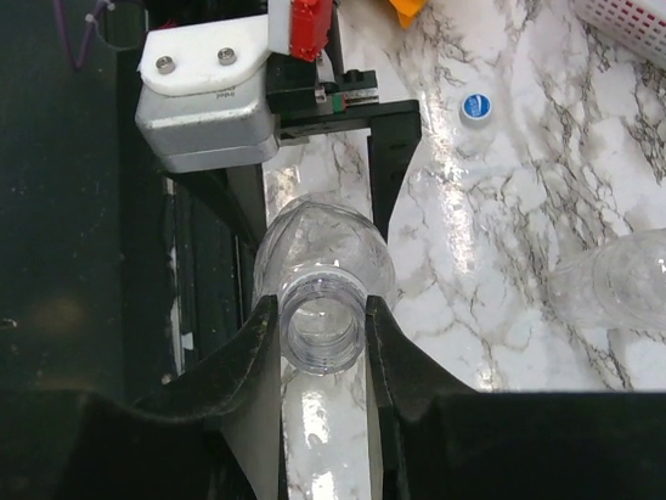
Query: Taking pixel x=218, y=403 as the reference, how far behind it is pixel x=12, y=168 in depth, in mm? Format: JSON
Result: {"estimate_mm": 478}
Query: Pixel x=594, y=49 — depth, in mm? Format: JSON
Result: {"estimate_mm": 462}
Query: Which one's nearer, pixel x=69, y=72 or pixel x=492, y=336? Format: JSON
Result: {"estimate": "pixel x=492, y=336"}
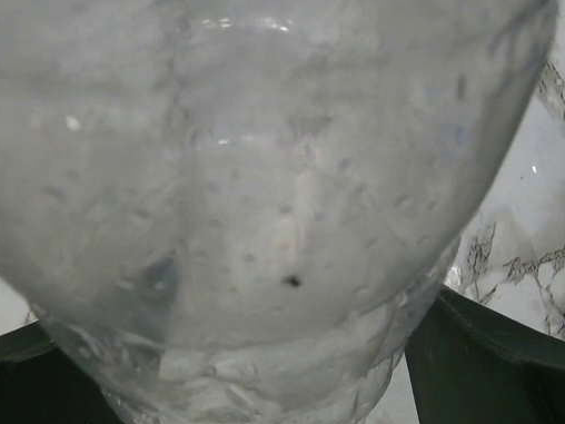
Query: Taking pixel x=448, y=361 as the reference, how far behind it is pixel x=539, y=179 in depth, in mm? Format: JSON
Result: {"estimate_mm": 207}
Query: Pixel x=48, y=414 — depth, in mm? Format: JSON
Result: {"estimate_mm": 78}
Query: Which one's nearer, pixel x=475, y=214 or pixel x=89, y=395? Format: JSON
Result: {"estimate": "pixel x=89, y=395"}
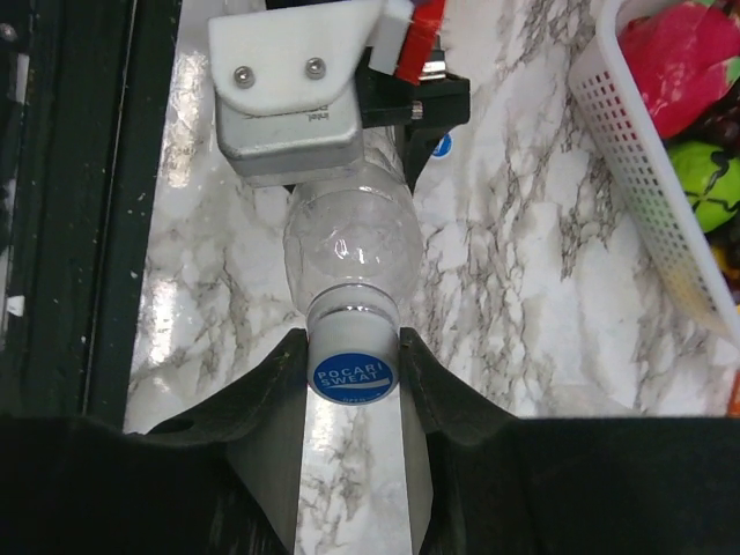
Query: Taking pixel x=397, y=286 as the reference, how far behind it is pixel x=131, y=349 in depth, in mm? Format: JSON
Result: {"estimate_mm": 216}
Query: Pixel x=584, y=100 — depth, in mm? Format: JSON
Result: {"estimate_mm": 401}
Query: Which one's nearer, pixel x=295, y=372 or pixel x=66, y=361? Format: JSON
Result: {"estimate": "pixel x=295, y=372"}
